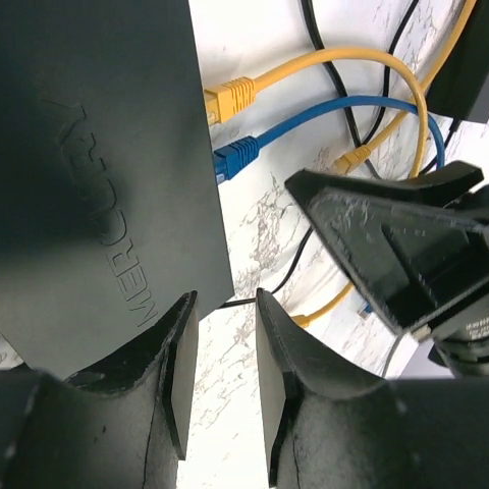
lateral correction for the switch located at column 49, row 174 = left
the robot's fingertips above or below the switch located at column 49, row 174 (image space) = below
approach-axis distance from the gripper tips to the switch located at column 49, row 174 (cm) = 1.4
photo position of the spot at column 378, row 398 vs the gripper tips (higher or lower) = lower
